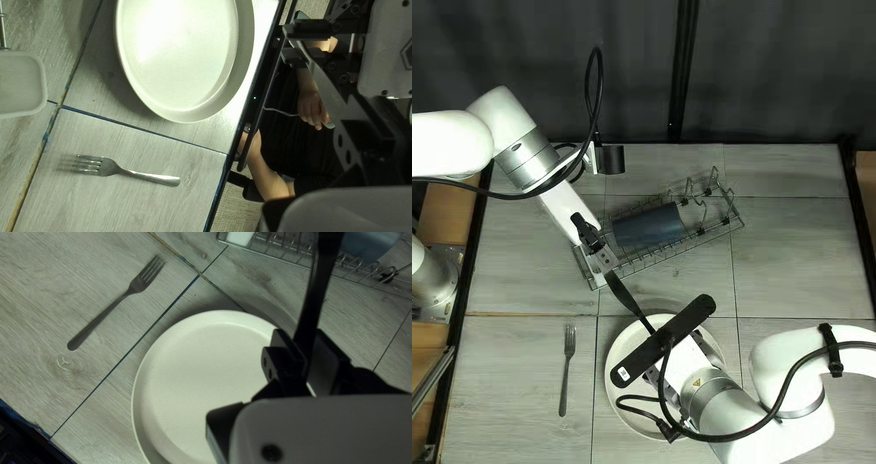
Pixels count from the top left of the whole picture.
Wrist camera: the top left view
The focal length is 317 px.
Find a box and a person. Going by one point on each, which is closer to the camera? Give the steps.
Box: pixel (9, 84), depth ≈ 26.6 cm
Person: pixel (313, 148), depth ≈ 103.2 cm
Comparison: 26.6 < 103.2
Answer: box
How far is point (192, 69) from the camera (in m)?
0.47
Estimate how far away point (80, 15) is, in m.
0.34
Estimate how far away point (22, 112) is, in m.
0.22
